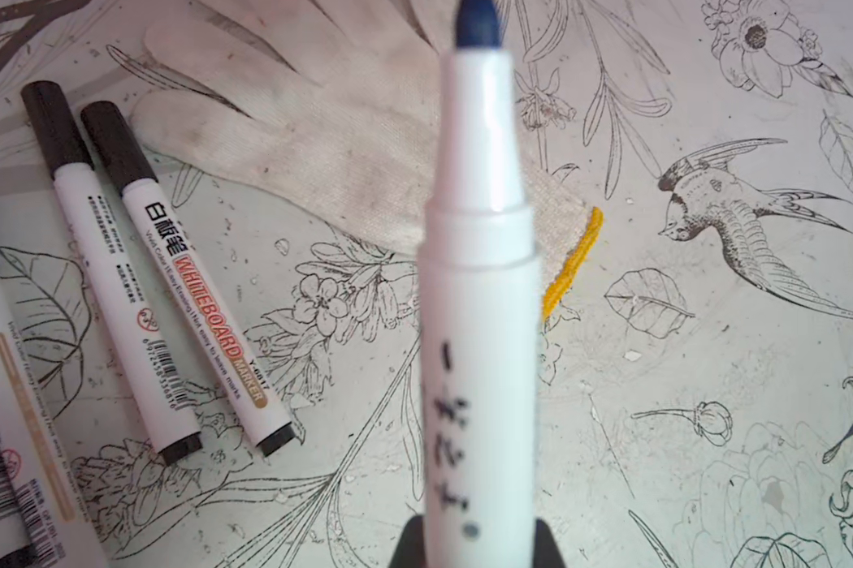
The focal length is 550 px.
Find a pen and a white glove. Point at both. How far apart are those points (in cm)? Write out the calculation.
Pen: at (465, 268), depth ≈ 5.4 cm
White glove: at (318, 131), depth ≈ 23.9 cm
Difference in the image plane ≈ 8.3 cm
Depth difference = 23.9 − 5.4 = 18.5 cm
Distance = √(difference in the image plane² + depth difference²) = √(8.3² + 18.5²) = 20.3 cm
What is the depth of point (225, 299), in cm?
20.8
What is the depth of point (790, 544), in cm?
25.2
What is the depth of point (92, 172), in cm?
19.9
